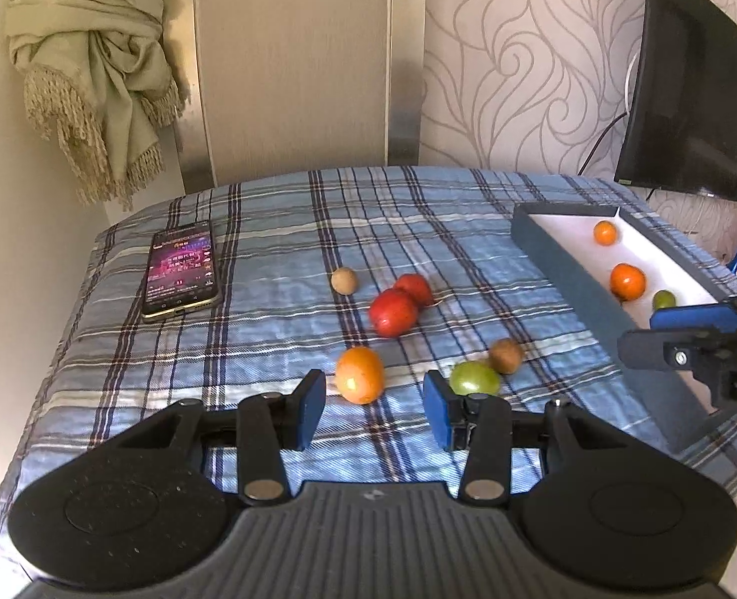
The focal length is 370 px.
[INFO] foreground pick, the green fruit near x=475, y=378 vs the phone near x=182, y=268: The green fruit
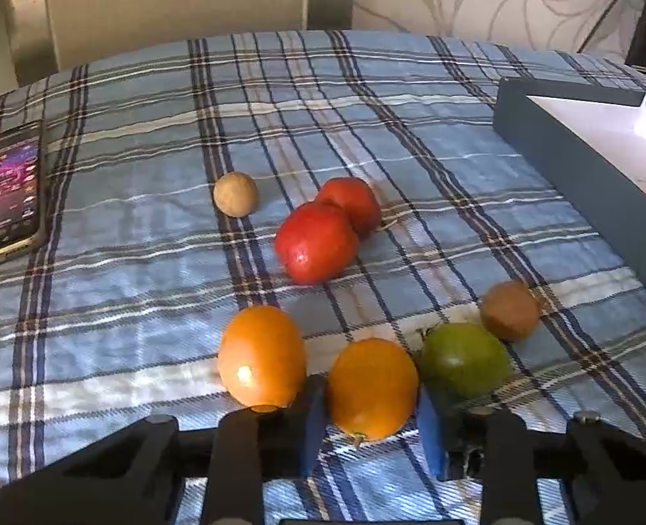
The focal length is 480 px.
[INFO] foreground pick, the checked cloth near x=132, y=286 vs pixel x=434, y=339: Pixel x=434, y=339
